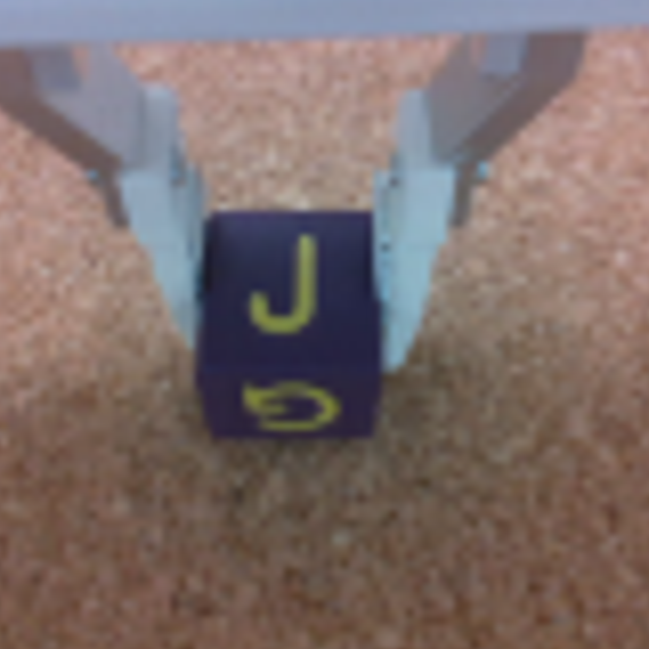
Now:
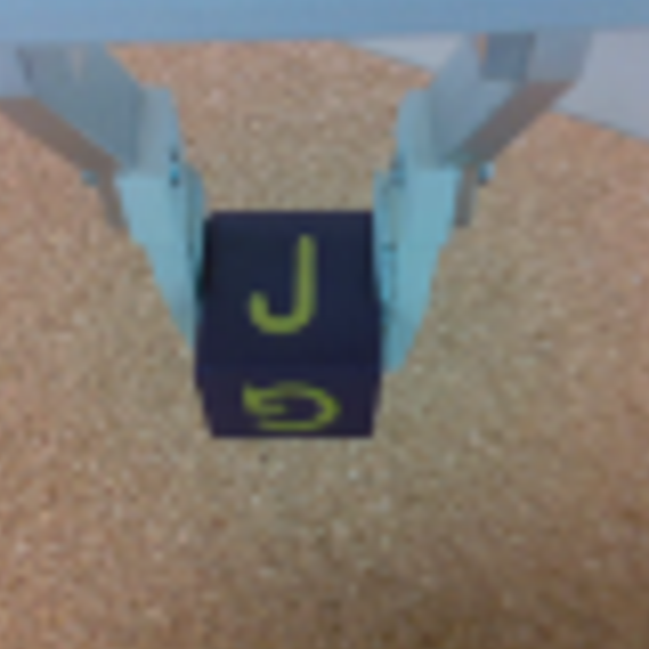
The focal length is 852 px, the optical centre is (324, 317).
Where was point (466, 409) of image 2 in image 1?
[571, 372]
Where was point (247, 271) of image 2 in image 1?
moved
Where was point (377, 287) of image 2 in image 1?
moved
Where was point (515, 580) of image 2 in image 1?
out of view
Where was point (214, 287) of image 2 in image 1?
moved
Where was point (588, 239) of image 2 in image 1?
out of view
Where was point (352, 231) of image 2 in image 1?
moved
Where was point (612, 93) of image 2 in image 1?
out of view
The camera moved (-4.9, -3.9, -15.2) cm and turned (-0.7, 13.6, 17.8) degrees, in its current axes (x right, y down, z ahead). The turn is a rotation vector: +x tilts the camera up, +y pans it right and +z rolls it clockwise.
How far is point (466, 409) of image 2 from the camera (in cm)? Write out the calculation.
In image 1: (571, 372)
Lens distortion: small
With the camera's turn undone = (571, 372) rotated by (0.7, -13.6, -17.8) degrees = (368, 315)
Parallax in x = 368 − 466 = -98 px
Pixels from centre = 368 − 324 = 44 px
Depth = (focal length × move right − pixels from centre × move ahead) ÷ parallax = (852 × (-4.9) − 44 × (-15.2)) ÷ (-98) = (-4174.8 − (-668.8)) ÷ (-98) = -3506 ÷ (-98) = 35.8 cm
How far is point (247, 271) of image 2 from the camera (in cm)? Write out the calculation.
In image 1: it moved, so can't triangulate
Depth ≈ 17.4 cm
